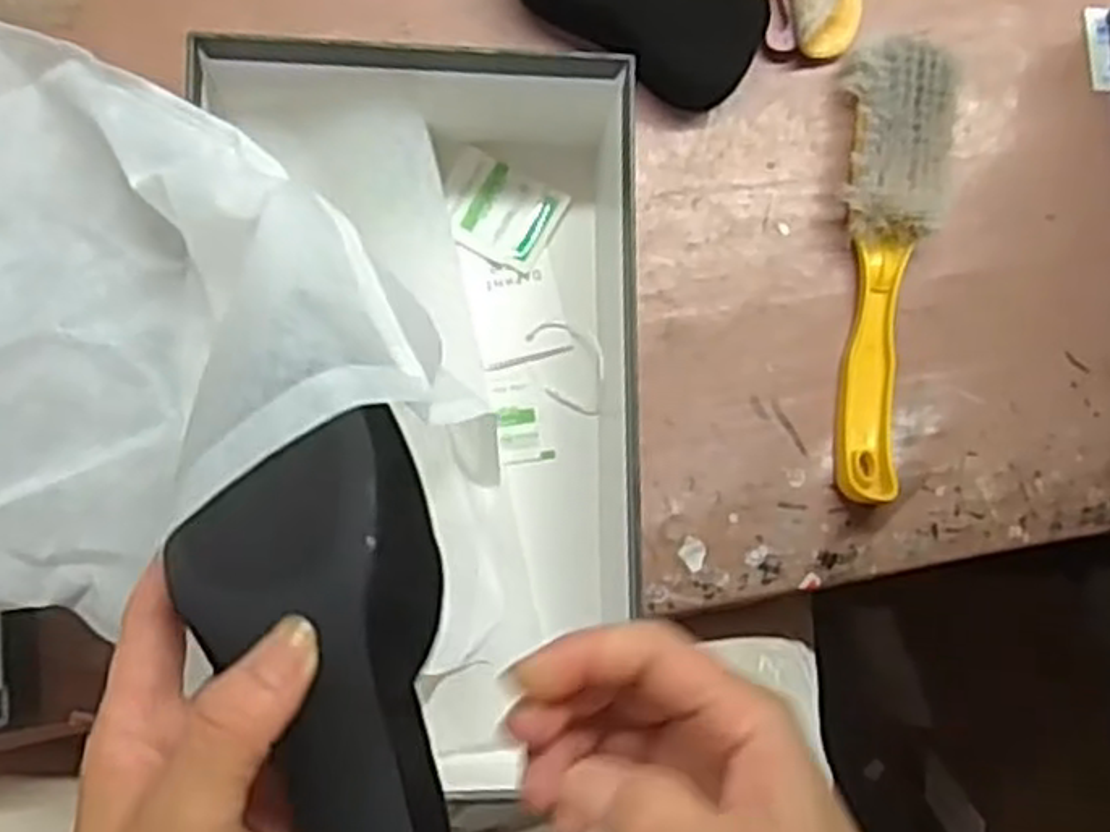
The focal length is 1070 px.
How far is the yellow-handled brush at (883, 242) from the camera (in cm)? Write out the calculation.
Edges: (901, 35), (889, 505)
Real size parallel to the image plane: about 22.8 cm
Apparent size = sqrt((901 - 889)^2 + (505 - 35)^2) = 470 px
Distance = focal length * real size / apparent size = 1070 * 22.8 / 470 = 51.9 cm
